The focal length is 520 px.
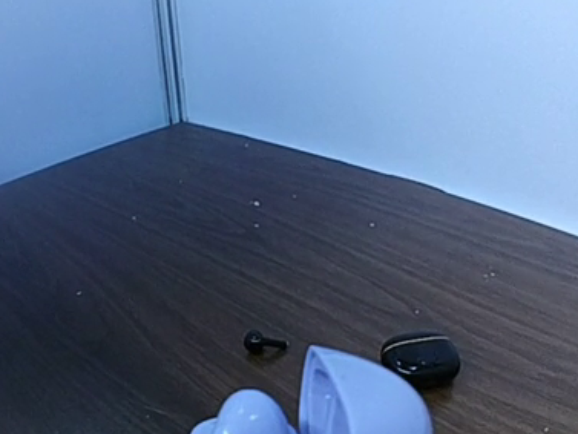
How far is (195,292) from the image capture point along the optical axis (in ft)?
1.463

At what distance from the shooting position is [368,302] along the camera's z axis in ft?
1.402

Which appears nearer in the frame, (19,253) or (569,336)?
(569,336)

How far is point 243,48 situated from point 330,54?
17.2 cm

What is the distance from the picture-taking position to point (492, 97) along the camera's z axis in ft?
1.878

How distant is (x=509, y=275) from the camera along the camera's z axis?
460 millimetres

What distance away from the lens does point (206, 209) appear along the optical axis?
1.952 ft

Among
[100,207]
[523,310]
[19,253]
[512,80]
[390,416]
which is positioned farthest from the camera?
[100,207]

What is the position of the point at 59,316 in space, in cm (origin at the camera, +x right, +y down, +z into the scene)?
(-19.6, 8.5, 40.9)

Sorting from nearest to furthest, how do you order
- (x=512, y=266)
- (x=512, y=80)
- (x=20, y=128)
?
(x=512, y=266) → (x=512, y=80) → (x=20, y=128)

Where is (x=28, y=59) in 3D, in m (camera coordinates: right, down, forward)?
(-0.403, -0.256, 0.722)

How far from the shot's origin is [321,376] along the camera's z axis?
0.085 m

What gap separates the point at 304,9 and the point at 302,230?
0.351 m

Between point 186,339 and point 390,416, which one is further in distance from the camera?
point 186,339

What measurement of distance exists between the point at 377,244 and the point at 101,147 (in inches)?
20.48

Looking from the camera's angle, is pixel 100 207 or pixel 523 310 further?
pixel 100 207

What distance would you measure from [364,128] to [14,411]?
0.562 metres

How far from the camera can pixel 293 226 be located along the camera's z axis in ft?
1.811

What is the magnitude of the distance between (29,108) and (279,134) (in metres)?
0.406

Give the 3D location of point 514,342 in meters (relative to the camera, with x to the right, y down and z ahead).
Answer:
(0.179, 0.095, 0.375)

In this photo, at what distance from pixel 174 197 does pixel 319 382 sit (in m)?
0.566

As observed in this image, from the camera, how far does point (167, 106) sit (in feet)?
3.158

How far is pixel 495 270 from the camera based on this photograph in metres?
0.467
